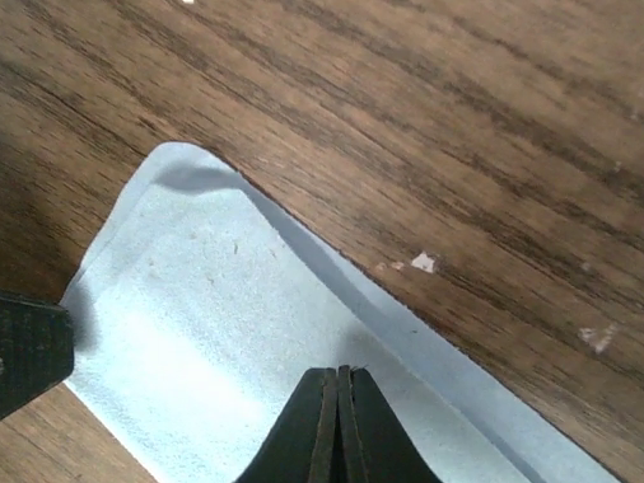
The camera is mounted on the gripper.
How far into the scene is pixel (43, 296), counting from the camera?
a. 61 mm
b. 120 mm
b.
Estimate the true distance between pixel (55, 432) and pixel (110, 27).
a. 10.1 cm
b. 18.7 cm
a.
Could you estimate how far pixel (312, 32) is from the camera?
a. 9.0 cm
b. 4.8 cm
a.
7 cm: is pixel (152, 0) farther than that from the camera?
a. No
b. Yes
b.
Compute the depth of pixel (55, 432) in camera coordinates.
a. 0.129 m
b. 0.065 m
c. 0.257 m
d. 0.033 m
a.
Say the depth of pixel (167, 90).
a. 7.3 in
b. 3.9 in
b.
